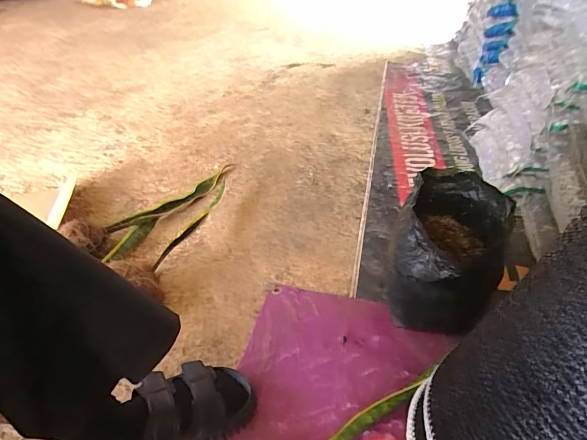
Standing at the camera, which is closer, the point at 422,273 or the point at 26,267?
the point at 26,267

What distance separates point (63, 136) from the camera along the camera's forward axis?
1178mm

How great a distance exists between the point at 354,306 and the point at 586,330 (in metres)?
0.422

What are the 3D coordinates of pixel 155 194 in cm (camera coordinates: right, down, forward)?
(-34.1, -6.2, 95.0)

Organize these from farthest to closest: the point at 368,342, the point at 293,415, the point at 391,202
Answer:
the point at 391,202
the point at 368,342
the point at 293,415

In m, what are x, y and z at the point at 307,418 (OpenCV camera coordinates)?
(0.019, 0.279, 0.531)

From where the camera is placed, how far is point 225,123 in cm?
119.7

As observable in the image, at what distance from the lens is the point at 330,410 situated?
539 millimetres

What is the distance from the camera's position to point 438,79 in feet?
3.997

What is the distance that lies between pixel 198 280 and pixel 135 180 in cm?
40.1

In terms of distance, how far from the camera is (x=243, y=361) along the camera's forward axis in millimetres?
600

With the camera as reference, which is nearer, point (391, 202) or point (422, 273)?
point (422, 273)

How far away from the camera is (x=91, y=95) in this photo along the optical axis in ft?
4.808

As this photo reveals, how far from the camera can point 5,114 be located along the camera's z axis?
130.8cm

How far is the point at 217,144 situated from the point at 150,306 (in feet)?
2.706

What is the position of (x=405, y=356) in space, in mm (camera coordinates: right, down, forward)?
(176, 214, 592)

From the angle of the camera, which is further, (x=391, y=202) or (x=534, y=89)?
(x=391, y=202)

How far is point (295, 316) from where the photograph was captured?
0.657m

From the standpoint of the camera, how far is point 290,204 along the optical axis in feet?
2.933

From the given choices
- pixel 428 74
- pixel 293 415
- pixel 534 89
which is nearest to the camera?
pixel 293 415

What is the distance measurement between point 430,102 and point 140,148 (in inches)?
34.95

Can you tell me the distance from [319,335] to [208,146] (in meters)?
0.708

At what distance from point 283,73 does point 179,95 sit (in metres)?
0.422
